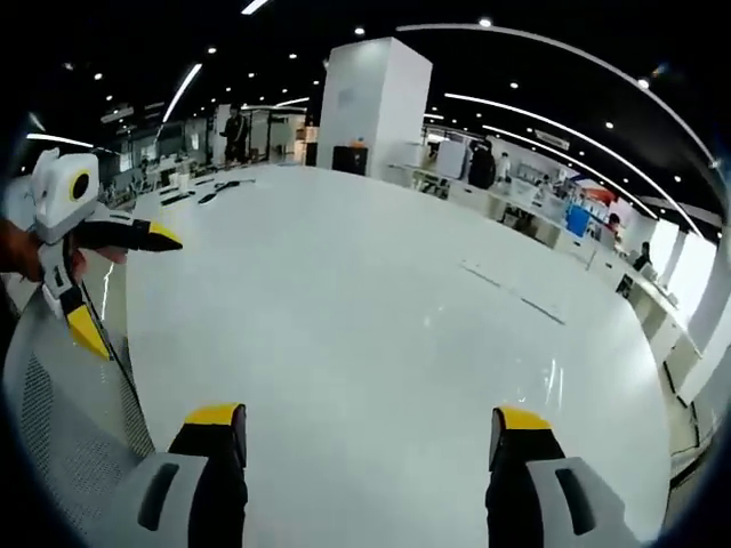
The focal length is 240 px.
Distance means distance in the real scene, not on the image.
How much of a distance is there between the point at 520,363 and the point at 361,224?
0.499 m

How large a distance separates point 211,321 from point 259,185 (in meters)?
0.883

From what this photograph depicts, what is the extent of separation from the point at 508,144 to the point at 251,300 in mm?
7092

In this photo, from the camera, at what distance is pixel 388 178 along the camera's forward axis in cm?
259.6

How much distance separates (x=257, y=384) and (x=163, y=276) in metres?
0.301

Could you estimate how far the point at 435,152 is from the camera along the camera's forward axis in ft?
7.513

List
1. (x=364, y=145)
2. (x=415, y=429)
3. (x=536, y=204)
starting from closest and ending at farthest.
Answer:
(x=415, y=429)
(x=536, y=204)
(x=364, y=145)

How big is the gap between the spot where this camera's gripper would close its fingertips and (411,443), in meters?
0.105

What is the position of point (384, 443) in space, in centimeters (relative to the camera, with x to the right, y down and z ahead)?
(1.6, 13.3, 18.5)

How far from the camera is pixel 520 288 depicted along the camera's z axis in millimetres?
471

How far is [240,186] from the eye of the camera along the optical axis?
0.886 m

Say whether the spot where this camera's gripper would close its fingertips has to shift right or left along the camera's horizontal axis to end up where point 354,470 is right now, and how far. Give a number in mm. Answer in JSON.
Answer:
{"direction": "left", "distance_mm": 21}

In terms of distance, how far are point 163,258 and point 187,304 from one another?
199 mm

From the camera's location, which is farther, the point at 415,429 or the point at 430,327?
the point at 430,327

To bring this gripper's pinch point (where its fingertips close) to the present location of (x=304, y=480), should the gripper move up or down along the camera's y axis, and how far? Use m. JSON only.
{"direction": "down", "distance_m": 0.094}

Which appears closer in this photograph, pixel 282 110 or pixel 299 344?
pixel 299 344

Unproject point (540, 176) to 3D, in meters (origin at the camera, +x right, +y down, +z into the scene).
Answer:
(4.593, -3.113, 4.539)

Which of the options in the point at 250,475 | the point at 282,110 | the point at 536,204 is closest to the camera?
the point at 250,475

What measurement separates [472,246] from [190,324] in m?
0.680

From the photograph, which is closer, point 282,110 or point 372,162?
point 372,162

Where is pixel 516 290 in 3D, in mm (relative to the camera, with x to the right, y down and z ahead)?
(334, -8, 461)

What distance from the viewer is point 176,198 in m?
0.720

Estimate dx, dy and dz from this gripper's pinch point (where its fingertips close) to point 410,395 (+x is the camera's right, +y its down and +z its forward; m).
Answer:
(0.034, 0.050, 0.104)

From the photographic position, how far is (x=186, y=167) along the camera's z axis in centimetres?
320.8

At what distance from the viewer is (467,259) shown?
544 mm

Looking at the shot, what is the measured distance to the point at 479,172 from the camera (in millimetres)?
2018

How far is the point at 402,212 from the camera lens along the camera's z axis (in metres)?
0.778
